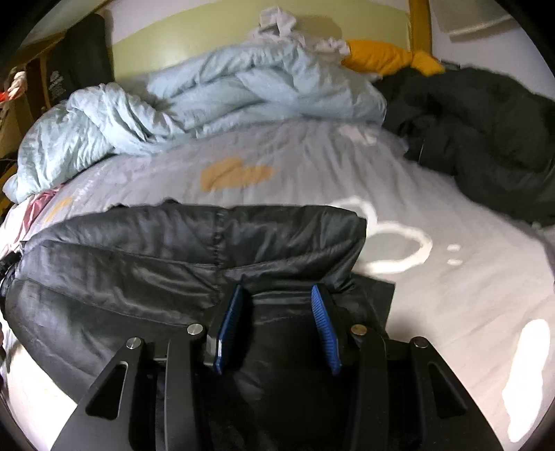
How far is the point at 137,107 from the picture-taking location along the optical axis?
420mm

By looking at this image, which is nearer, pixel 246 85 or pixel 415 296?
pixel 415 296

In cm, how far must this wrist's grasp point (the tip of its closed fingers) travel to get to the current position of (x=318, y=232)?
4.5

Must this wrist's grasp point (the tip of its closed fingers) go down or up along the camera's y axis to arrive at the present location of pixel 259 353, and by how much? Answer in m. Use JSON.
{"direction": "down", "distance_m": 0.026}

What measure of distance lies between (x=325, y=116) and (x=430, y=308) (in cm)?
54.3

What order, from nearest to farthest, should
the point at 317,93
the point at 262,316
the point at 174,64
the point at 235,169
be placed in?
the point at 262,316 < the point at 235,169 < the point at 317,93 < the point at 174,64

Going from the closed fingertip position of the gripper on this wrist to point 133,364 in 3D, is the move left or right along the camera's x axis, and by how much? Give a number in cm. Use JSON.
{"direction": "left", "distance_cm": 5.0}

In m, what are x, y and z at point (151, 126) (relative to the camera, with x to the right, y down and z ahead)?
(-0.335, -0.285, 0.445)

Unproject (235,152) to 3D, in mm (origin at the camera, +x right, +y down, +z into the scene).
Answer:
(-87, -168, 417)

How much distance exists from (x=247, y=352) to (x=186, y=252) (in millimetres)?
85

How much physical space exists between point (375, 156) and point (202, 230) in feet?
1.14

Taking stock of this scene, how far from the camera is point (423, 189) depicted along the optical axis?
0.27 m

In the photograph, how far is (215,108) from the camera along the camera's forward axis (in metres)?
0.49

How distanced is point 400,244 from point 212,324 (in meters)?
0.20

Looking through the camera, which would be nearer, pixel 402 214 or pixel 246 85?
pixel 402 214

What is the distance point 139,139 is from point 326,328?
0.61 meters

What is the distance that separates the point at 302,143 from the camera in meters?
0.42

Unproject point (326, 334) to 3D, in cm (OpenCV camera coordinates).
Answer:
(2.0, 4.1, 7.8)

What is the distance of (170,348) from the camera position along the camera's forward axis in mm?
61

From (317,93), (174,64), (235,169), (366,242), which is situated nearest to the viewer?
(366,242)

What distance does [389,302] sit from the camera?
13.5cm

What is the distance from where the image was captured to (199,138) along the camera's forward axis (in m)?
0.50

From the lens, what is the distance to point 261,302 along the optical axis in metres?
0.12

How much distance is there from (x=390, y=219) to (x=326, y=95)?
41.7 centimetres

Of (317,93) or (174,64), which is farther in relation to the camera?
(174,64)

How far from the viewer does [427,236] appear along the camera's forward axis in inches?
7.76

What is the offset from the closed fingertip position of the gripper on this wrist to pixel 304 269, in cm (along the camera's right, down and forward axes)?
(1.6, -1.4, 0.1)
